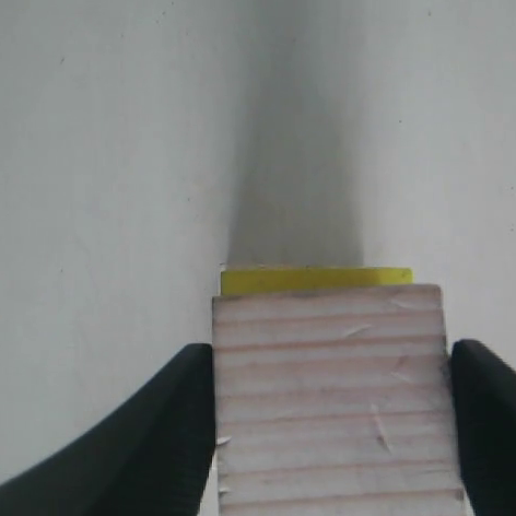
**How far is the small pale wooden cube from my fingertips (centimeters)? Reply in plain English.**
Around 1.3 centimeters, I'd say.

